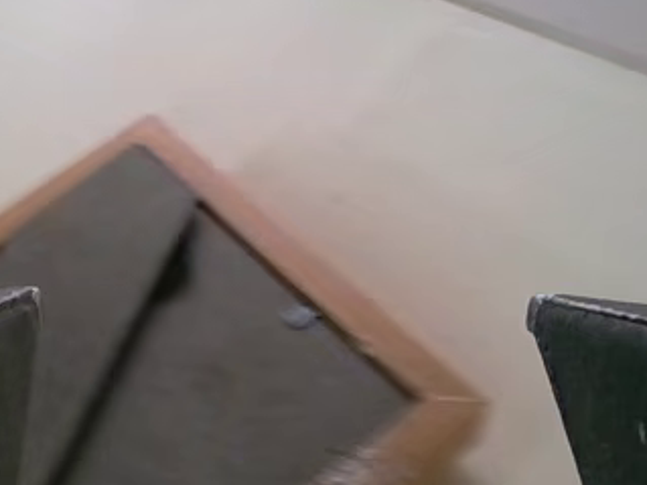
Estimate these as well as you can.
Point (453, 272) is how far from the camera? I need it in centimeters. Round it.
19 centimeters
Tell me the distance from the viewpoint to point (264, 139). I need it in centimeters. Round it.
23 centimeters
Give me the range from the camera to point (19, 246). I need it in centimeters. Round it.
21 centimeters
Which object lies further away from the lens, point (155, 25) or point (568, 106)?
point (155, 25)
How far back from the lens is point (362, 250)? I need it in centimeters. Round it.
20 centimeters
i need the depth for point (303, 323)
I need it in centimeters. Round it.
18 centimeters
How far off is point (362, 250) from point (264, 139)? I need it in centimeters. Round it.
5 centimeters
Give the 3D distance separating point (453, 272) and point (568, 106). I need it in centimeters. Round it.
6 centimeters
